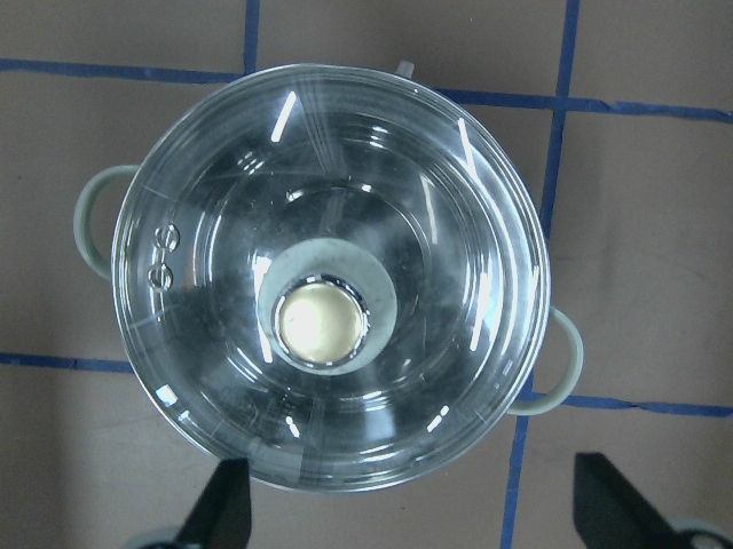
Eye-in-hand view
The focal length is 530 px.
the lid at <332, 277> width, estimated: 24 cm
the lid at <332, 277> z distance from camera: 24 cm
